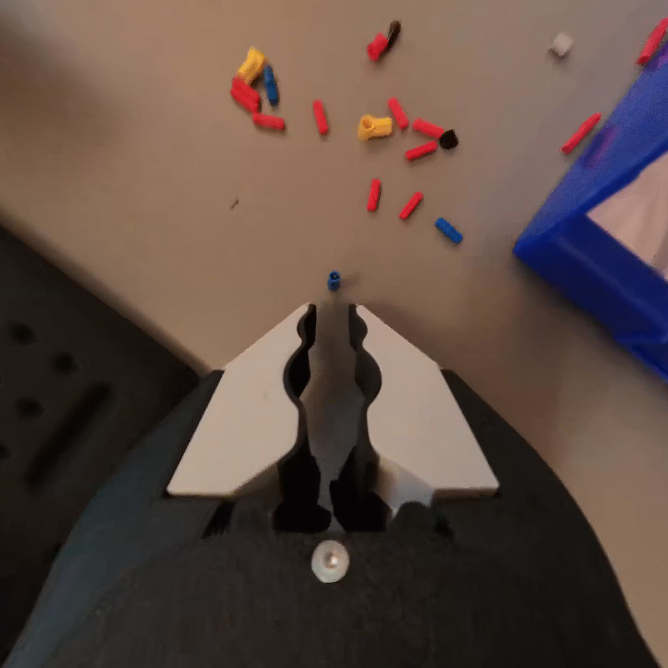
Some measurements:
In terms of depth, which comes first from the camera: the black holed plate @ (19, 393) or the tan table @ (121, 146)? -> black holed plate
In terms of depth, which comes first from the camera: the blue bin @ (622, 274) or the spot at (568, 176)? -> blue bin @ (622, 274)
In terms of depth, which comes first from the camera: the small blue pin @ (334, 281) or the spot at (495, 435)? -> spot at (495, 435)
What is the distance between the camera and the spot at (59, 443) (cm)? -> 14.0
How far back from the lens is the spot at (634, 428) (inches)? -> 6.7
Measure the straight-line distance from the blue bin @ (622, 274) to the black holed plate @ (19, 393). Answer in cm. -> 24.9
